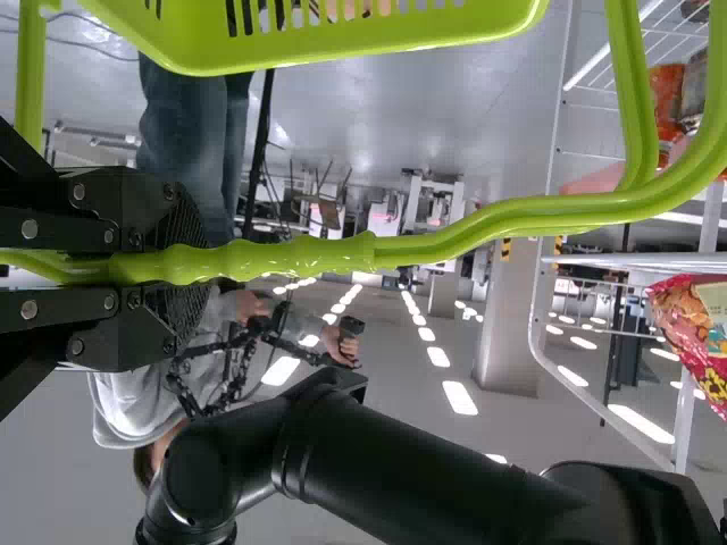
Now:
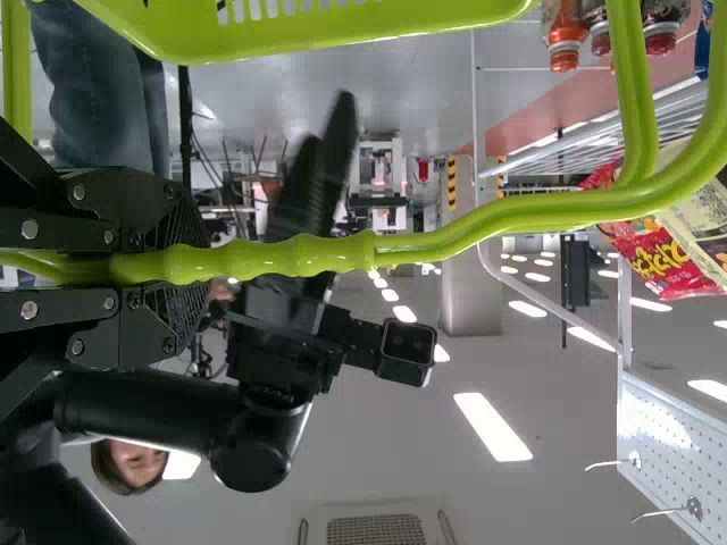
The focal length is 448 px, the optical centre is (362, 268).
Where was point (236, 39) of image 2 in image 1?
moved
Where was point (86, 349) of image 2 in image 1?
on the gripper
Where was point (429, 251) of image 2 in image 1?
moved
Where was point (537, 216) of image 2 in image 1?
moved
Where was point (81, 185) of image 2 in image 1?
on the gripper
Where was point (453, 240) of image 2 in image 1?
moved
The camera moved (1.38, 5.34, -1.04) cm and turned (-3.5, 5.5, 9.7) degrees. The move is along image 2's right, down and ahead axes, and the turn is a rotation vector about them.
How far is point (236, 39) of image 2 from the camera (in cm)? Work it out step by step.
Match in image 1: it moved, so can't triangulate
Depth by eye ≈ 35.4 cm
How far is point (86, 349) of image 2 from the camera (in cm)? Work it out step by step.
Match in image 1: it moves with the camera, so can't triangulate
Depth by eye ≈ 14.2 cm
